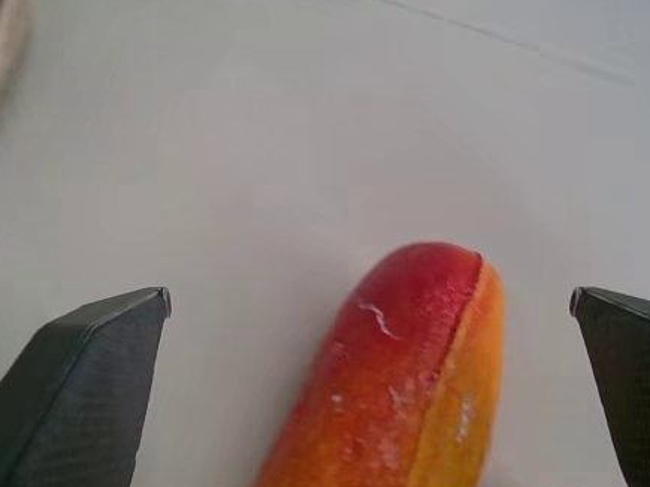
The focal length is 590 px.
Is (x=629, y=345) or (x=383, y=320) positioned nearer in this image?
(x=629, y=345)

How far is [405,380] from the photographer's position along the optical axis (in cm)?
12.4

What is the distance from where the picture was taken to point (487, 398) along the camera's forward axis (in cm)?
13.4

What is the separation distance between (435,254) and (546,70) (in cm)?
17.5

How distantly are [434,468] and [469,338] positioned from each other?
3.1 centimetres

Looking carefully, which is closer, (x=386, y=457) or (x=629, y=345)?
(x=629, y=345)

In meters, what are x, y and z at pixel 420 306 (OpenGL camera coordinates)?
(0.022, -0.015, -0.135)

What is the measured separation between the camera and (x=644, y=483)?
78mm

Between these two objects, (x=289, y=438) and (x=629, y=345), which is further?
(x=289, y=438)

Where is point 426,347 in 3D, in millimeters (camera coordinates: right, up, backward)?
(22, -23, -129)

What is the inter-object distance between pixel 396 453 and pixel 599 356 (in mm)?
45

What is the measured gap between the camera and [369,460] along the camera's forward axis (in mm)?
115

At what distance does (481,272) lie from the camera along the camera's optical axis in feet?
0.478

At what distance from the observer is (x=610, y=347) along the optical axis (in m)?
0.089

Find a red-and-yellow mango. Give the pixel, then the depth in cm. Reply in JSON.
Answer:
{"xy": [380, 450], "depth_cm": 11.6}

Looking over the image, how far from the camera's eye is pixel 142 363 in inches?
3.52

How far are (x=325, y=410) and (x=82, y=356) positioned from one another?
0.066m

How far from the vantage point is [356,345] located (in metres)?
0.133
